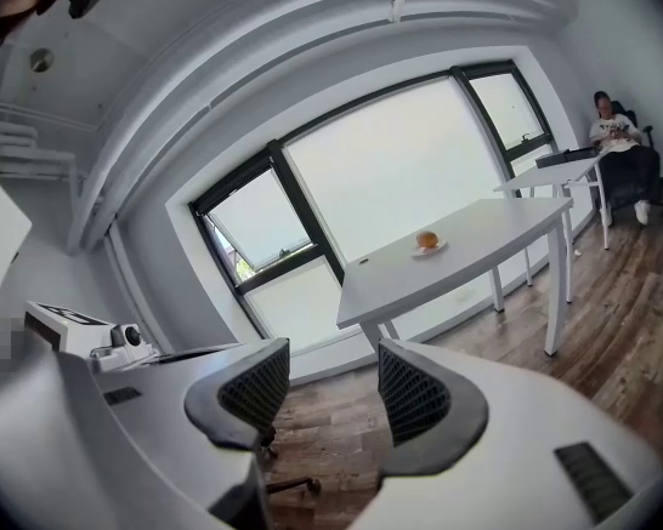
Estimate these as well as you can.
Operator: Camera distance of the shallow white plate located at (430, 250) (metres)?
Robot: 0.665 metres
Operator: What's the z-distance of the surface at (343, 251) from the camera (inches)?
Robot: 54.3 inches
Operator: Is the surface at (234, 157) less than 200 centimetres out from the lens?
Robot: yes
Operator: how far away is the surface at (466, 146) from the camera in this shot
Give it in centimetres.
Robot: 107.6 centimetres
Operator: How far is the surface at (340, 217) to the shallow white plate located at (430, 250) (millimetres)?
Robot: 778 millimetres
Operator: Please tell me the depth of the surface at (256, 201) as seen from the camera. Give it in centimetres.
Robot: 131.9 centimetres
